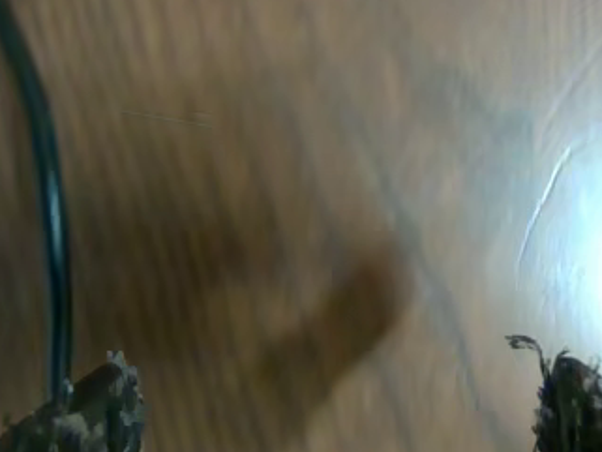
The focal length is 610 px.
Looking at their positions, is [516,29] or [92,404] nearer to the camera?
[92,404]

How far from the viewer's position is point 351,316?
0.428 ft

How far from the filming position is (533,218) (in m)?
0.124

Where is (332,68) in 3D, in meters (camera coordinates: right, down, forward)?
(0.007, -0.032, 0.121)

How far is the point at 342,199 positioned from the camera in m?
0.126

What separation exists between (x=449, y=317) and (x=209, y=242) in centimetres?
5.3

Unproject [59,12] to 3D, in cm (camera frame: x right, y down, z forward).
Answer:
(-4.9, -4.3, 12.3)

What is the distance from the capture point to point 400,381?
132 mm

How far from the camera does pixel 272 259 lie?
12.9 centimetres

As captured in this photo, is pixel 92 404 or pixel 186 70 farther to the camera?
pixel 186 70

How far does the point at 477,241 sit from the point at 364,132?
0.107 ft

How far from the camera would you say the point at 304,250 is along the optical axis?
5.06 inches

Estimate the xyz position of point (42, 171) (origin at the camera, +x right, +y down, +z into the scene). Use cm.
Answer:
(-5.4, -1.1, 12.9)

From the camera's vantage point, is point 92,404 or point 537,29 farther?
point 537,29

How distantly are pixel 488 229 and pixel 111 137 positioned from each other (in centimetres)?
8.0

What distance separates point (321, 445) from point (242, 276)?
4.2cm

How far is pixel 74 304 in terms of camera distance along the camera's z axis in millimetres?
134

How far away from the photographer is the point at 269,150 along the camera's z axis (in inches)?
4.92

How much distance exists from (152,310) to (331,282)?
0.039 meters

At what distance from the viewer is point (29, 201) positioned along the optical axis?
0.427 ft

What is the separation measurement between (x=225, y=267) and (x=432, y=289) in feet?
0.144
